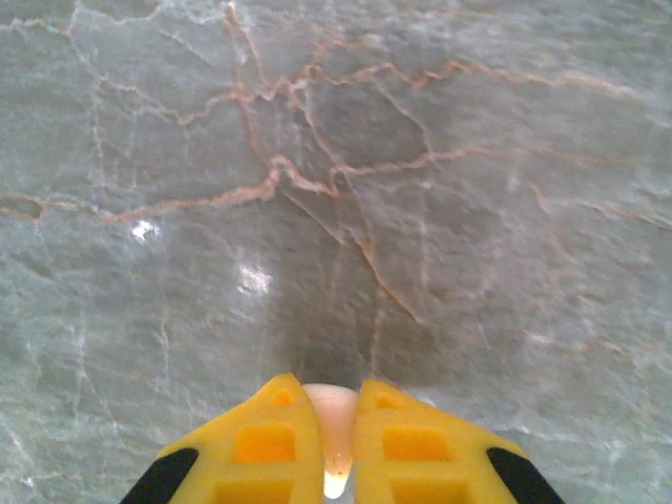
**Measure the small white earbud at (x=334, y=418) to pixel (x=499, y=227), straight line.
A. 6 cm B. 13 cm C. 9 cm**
A

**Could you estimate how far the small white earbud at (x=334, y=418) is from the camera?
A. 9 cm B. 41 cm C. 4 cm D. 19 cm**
A

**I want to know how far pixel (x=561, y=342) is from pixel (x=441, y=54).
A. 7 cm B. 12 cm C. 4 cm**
A

